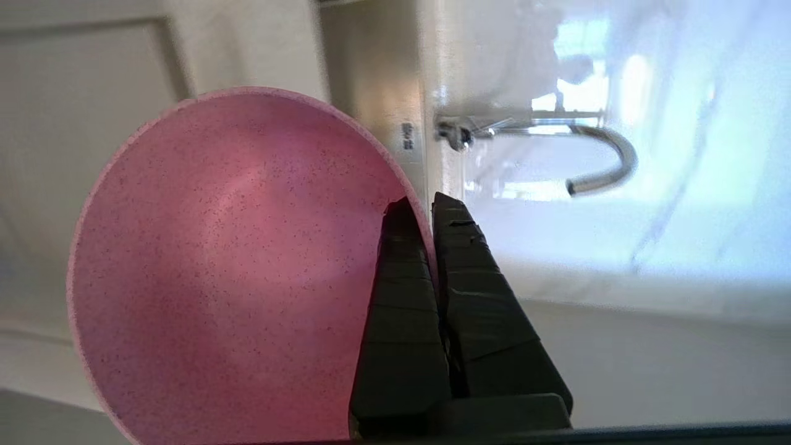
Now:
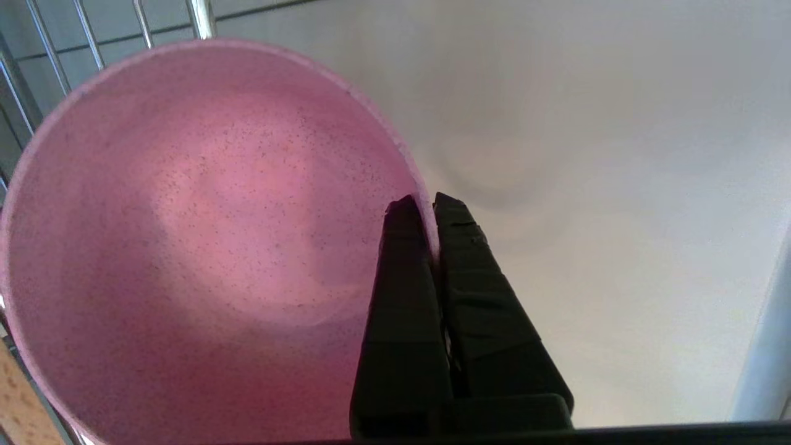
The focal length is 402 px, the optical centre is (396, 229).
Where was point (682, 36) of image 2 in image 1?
[100, 105]
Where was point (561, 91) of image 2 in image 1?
[74, 132]
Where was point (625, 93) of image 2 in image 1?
[98, 133]
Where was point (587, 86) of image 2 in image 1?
[82, 130]
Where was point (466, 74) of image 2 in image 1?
[27, 123]
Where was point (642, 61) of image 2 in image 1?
[94, 117]
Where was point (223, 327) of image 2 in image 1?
out of view
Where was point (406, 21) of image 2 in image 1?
out of view
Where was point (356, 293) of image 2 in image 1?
out of view
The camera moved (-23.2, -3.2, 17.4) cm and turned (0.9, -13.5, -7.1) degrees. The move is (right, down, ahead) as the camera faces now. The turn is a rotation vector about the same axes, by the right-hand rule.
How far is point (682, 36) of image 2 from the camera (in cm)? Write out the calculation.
Match in image 1: (100, 105)
Lens distortion: small
Without the rotation = (100, 105) rotated by (-0.9, 13.5, 7.1) degrees = (241, 101)
Disparity in x = 241 − 682 = -441 px
Pixels from centre = 241 − 396 = -155 px
Depth = (focal length × move right − pixels from centre × move ahead) ÷ disparity = (402 × (-23.2) − (-155) × 17.4) ÷ (-441) = (-9326.4 − (-2697)) ÷ (-441) = -6629.4 ÷ (-441) = 15.0 cm
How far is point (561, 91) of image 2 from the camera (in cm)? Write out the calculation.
Match in image 1: (74, 132)
Lens distortion: small
Without the rotation = (74, 132) rotated by (-0.9, 13.5, 7.1) degrees = (219, 123)
Disparity in x = 219 − 561 = -342 px
Pixels from centre = 219 − 396 = -177 px
Depth = (focal length × move right − pixels from centre × move ahead) ÷ disparity = (402 × (-23.2) − (-177) × 17.4) ÷ (-342) = (-9326.4 − (-3079.8)) ÷ (-342) = -6246.6 ÷ (-342) = 18.3 cm
